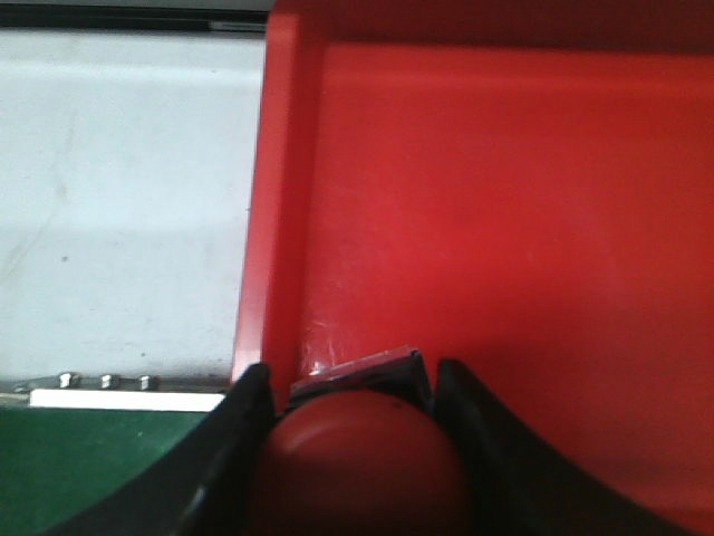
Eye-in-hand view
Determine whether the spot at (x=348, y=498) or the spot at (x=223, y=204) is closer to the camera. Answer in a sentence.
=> It's the spot at (x=348, y=498).
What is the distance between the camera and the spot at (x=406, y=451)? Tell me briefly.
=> Roughly 3.9 in.
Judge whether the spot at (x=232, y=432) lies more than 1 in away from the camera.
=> Yes
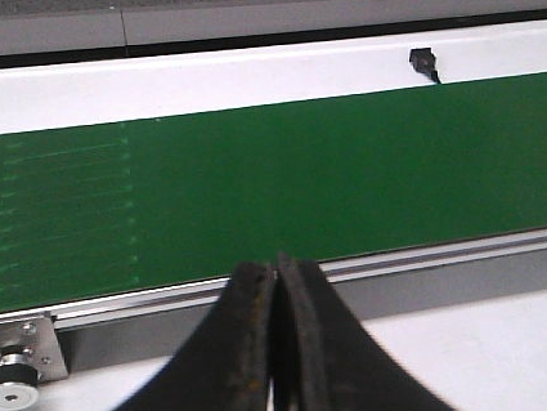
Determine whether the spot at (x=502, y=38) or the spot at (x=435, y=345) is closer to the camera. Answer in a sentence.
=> It's the spot at (x=435, y=345).
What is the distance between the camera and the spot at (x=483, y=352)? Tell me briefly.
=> Roughly 16.4 in.
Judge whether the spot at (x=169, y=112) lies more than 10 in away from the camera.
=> Yes
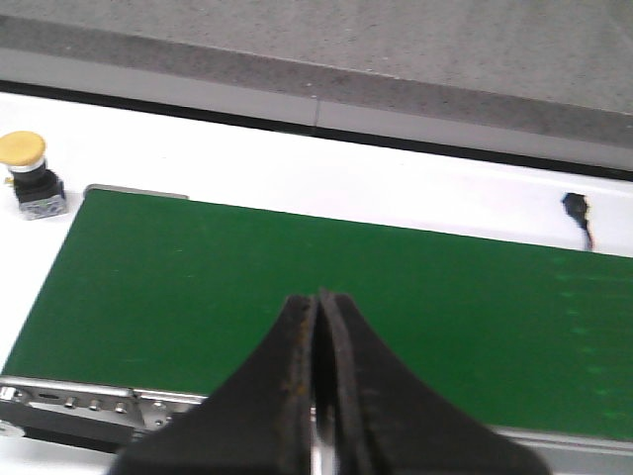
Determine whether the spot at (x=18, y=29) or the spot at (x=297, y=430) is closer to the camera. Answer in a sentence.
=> It's the spot at (x=297, y=430).
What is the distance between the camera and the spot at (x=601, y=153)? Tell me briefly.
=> Roughly 21.2 in.
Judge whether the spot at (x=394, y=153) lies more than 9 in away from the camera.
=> Yes
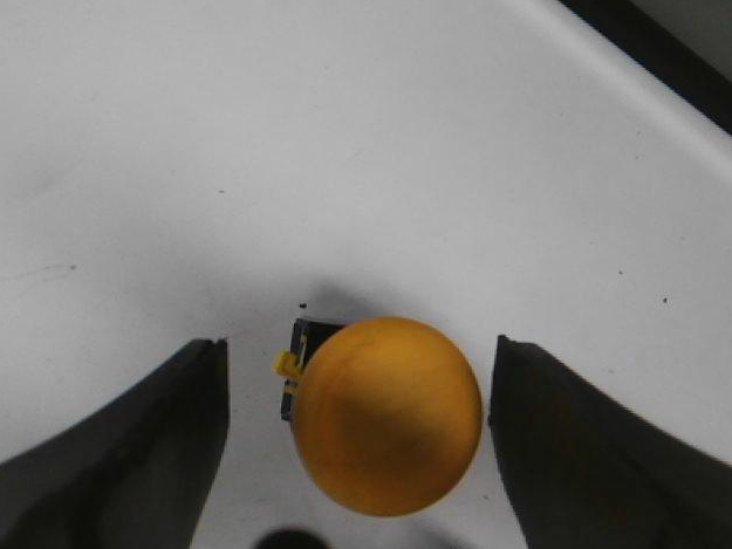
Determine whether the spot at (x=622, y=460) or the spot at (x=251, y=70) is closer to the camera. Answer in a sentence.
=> It's the spot at (x=622, y=460).
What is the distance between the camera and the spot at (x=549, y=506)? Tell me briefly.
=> Roughly 3.9 in.
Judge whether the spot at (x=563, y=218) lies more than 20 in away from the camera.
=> No
